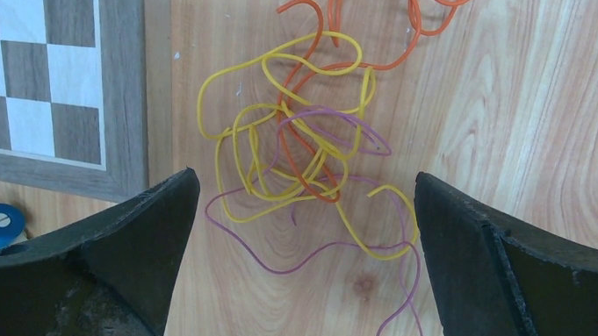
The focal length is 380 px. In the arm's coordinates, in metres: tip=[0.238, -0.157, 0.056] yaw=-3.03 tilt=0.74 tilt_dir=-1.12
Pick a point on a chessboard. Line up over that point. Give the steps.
Chessboard: at (15, 37)
Spot straight below the gripper: (324, 158)
Error right in the picture ≈ -0.165 m
Error up in the picture ≈ 0.056 m
Picture right, in the arm's axes = (cos(yaw), sin(yaw)) = (cos(-3.03), sin(-3.03)) = (-0.994, -0.111)
Picture up, in the arm's axes = (-sin(yaw), cos(yaw)) = (0.111, -0.994)
Move = error right · picture right + error up · picture up = -0.165 · (-0.994, -0.111) + 0.056 · (0.111, -0.994) = (0.170, -0.037) m
Goal = tip + move = (0.238, -0.157) + (0.170, -0.037) = (0.408, -0.194) m
Distance to move = √(0.170² + (-0.037)²) = 0.174 m
Lined up already (within 0.02 m)? 0.174 ≥ 0.02, so no
